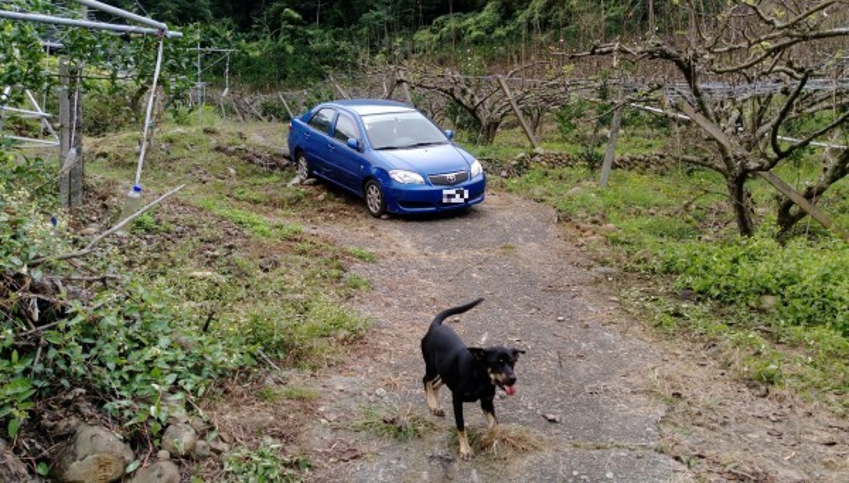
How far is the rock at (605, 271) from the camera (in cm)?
958.2
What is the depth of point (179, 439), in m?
4.844
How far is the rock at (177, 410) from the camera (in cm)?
500.8
